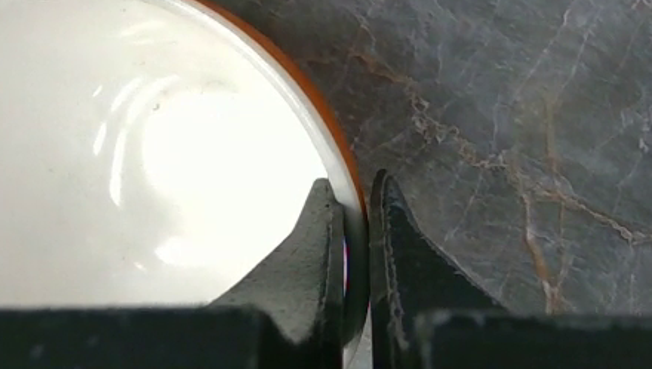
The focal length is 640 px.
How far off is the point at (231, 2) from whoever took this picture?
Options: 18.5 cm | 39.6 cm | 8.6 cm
18.5 cm
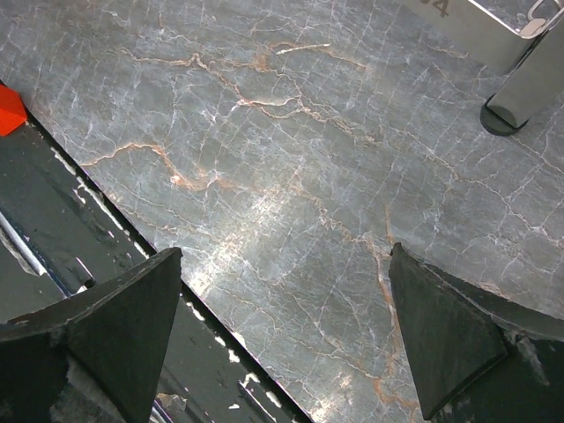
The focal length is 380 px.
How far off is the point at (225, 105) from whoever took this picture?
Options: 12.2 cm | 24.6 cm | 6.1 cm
24.6 cm
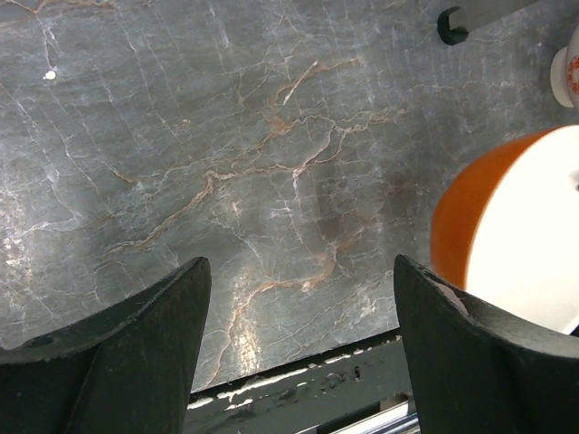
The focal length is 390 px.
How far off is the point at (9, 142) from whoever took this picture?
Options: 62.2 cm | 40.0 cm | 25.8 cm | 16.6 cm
16.6 cm
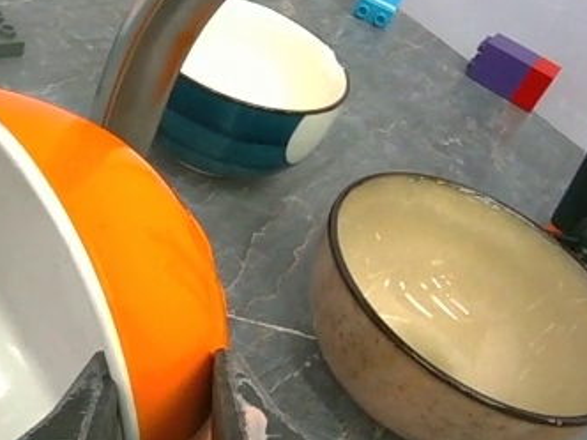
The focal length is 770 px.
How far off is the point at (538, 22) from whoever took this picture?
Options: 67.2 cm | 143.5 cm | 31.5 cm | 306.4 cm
67.2 cm
